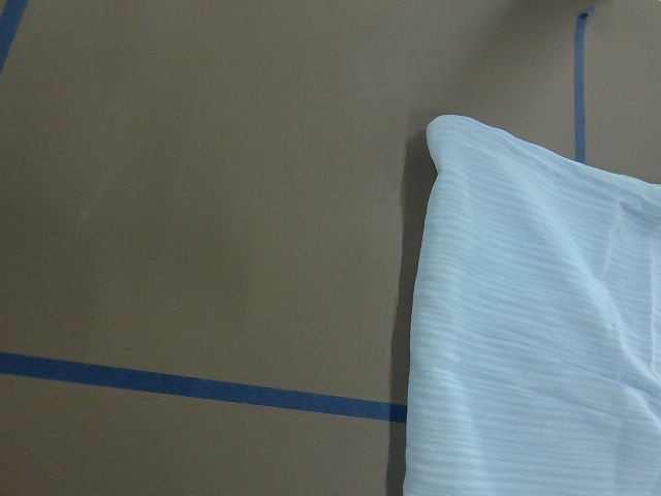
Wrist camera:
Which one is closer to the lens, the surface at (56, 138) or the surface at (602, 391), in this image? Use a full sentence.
Measured from the camera, the closer of the surface at (56, 138) and the surface at (602, 391) is the surface at (56, 138).
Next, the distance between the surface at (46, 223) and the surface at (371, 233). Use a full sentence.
The distance separating the surface at (46, 223) and the surface at (371, 233) is roughly 18 cm.
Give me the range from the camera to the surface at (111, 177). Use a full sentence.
From the lens, the surface at (111, 177) is about 27 cm away.
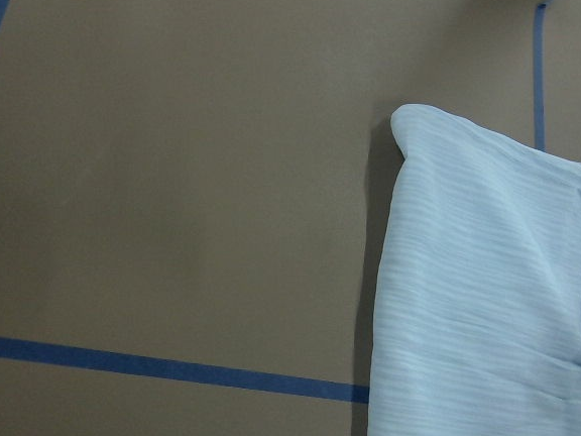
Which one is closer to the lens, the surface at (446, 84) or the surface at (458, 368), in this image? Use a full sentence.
Measured from the camera, the closer of the surface at (446, 84) and the surface at (458, 368) is the surface at (458, 368).
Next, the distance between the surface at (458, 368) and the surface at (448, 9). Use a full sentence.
The distance separating the surface at (458, 368) and the surface at (448, 9) is roughly 28 cm.
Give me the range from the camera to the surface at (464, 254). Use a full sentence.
From the lens, the surface at (464, 254) is about 33 cm away.
